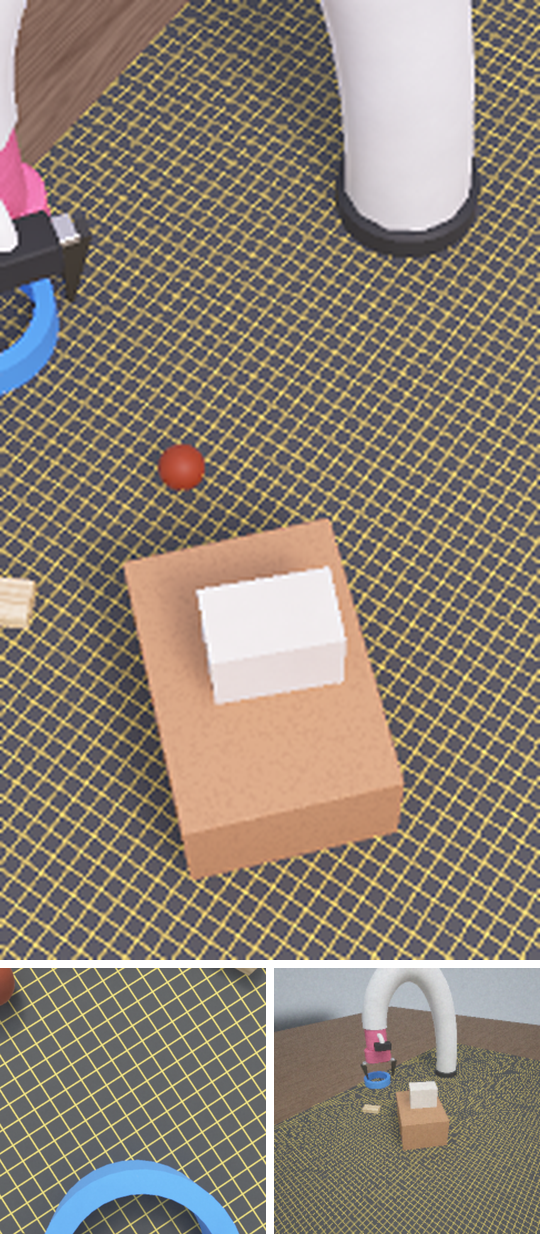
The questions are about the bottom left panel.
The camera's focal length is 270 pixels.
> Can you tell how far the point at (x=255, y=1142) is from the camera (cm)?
Seen from the camera, the point at (x=255, y=1142) lies at a depth of 15.8 centimeters.
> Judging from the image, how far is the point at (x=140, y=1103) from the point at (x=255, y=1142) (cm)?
Measured point to point, the point at (x=140, y=1103) and the point at (x=255, y=1142) are 6.9 centimeters apart.
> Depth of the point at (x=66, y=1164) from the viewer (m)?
The depth of the point at (x=66, y=1164) is 0.145 meters.
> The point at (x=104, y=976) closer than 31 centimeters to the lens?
Yes.
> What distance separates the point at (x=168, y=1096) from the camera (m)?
The distance from the camera to the point at (x=168, y=1096) is 0.153 meters.
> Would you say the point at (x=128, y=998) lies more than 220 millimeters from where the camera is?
No.
